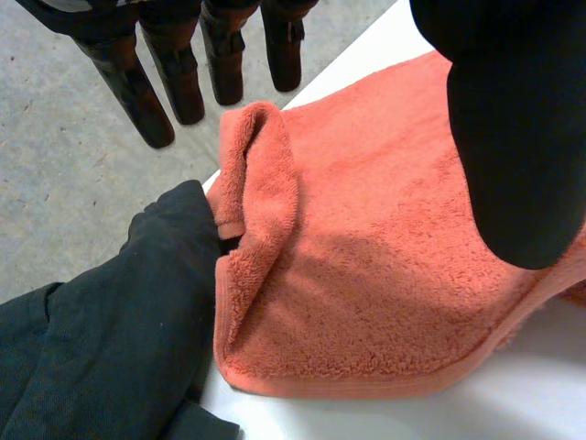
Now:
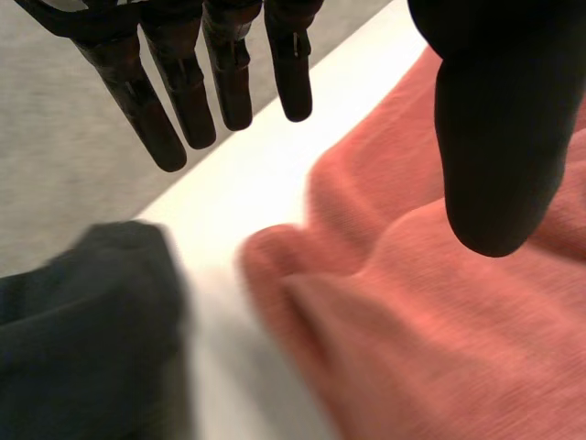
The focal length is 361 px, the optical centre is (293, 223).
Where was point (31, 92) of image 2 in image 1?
[58, 128]
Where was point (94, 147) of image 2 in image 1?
[113, 171]
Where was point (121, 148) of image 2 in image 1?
[136, 171]
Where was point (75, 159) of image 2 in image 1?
[96, 183]
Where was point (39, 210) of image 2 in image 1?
[68, 230]
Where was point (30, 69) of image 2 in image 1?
[56, 109]
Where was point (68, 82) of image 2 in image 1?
[87, 117]
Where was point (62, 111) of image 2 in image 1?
[84, 142]
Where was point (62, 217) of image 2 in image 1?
[88, 235]
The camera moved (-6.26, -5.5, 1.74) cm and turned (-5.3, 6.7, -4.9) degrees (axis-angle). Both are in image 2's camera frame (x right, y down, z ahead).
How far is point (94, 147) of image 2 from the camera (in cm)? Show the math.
In image 1: (113, 171)
Lens distortion: small
Corrected for the turn = (113, 171) rotated by (5.3, -6.7, 4.9) degrees = (59, 113)
Parallax in x = 59 - 94 = -35 px
Pixels from centre = 59 - 293 = -234 px
Depth = (focal length × move right - pixels from centre × move ahead) / parallax = (361 × (-6.26) - (-234) × 1.74) / (-35) = (-2259.86 - (-407.16)) / (-35) = -1852.7 / (-35) = 52.9 cm
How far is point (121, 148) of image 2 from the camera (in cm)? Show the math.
In image 1: (136, 171)
Lens distortion: small
Corrected for the turn = (136, 171) rotated by (5.3, -6.7, 4.9) degrees = (86, 116)
Parallax in x = 86 - 121 = -35 px
Pixels from centre = 86 - 293 = -207 px
Depth = (focal length × move right - pixels from centre × move ahead) / parallax = (361 × (-6.26) - (-207) × 1.74) / (-35) = (-2259.86 - (-360.18)) / (-35) = -1899.68 / (-35) = 54.3 cm
